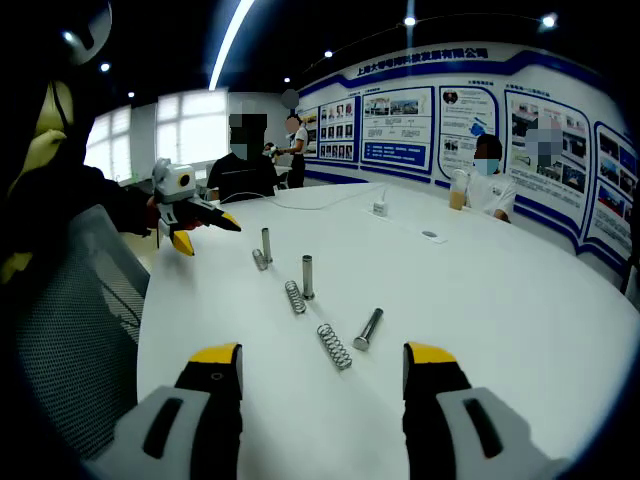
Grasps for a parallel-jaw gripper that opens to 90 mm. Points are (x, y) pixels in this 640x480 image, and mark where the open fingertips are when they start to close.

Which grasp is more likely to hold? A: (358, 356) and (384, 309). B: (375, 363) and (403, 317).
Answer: A

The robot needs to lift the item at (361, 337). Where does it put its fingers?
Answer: [[357, 323], [384, 335]]

